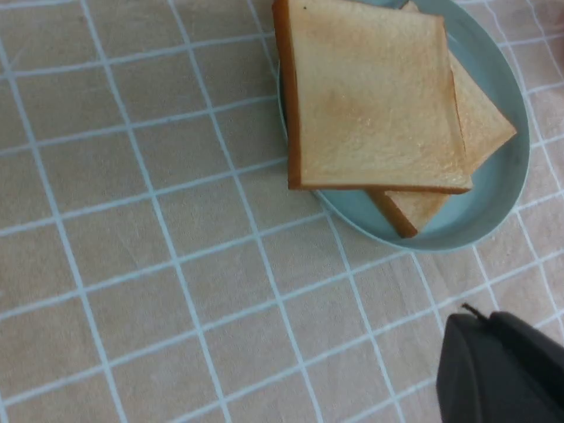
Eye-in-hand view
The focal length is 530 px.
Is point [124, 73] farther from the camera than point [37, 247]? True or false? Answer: True
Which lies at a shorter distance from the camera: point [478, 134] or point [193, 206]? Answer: point [193, 206]
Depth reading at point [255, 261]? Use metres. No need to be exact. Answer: 0.30
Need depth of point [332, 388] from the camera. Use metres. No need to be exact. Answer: 0.30
